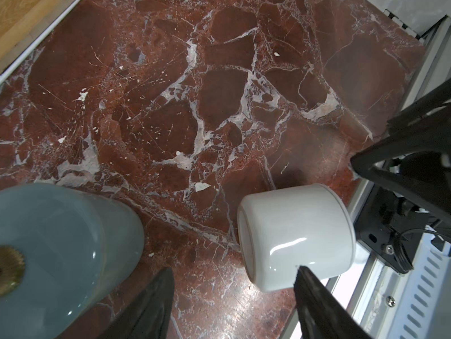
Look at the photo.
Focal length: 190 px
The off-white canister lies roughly 7 centimetres from the fingertips.
